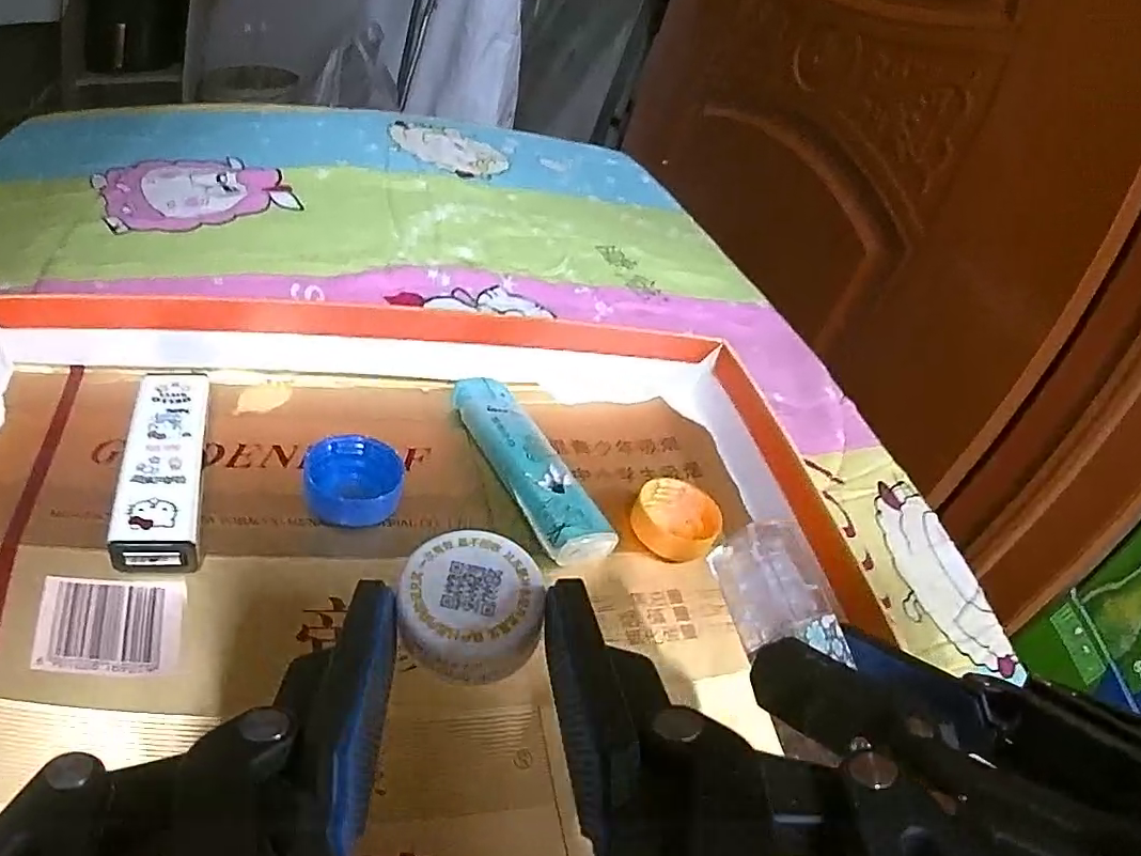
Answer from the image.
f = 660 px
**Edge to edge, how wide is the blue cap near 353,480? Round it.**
Roughly 3 centimeters

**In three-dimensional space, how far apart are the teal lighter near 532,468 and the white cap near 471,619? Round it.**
Roughly 10 centimeters

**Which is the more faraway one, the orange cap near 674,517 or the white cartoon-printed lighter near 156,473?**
The orange cap

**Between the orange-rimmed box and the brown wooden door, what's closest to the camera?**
The orange-rimmed box

